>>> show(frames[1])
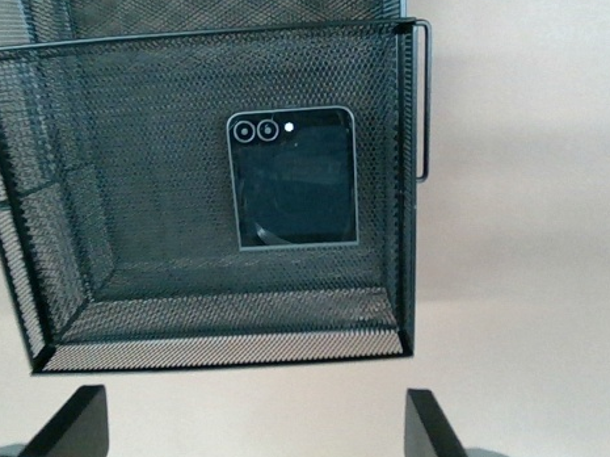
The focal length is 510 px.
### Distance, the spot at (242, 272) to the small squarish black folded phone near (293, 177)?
About 0.172 m.

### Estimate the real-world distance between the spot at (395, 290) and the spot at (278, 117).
Best guess: 0.139 m.

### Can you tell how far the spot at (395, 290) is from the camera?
Estimated at 0.337 m.

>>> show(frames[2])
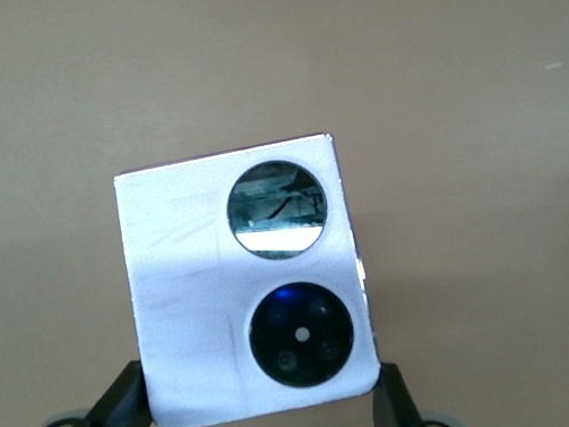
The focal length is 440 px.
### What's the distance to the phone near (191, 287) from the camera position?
Close to 0.139 m.

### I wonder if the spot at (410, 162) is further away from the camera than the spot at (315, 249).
yes

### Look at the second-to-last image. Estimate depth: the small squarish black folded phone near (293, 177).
Roughly 0.290 m.

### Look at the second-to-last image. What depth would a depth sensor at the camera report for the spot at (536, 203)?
It's 0.445 m away.

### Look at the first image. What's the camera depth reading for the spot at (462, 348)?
Maybe 0.496 m.

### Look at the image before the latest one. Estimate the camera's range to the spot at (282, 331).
0.346 m or so.

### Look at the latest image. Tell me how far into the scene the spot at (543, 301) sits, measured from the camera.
0.329 m or so.

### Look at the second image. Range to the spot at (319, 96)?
It's roughly 0.312 m from the lens.

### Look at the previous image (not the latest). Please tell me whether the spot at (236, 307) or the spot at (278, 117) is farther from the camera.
The spot at (236, 307) is deeper.

